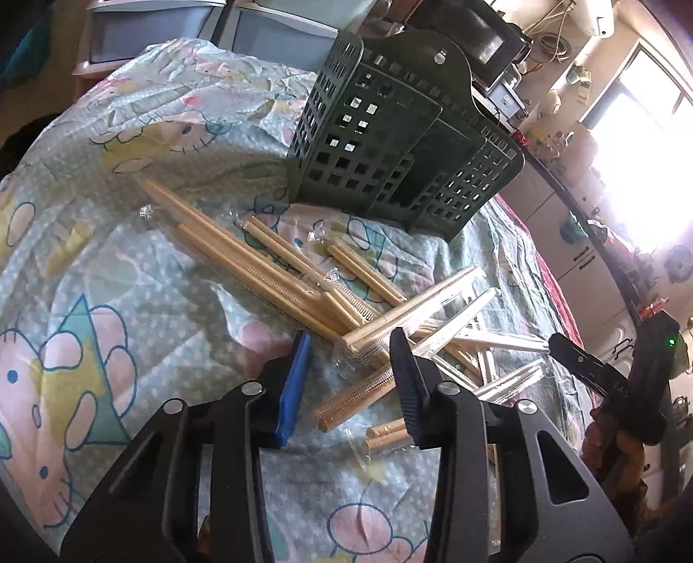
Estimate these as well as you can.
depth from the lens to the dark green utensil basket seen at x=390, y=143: 6 in.
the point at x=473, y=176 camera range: 8 in.
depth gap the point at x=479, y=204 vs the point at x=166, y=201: 4 in.
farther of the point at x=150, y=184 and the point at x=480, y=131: The point at x=480, y=131.
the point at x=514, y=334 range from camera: 9 in.
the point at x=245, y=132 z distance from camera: 8 in.
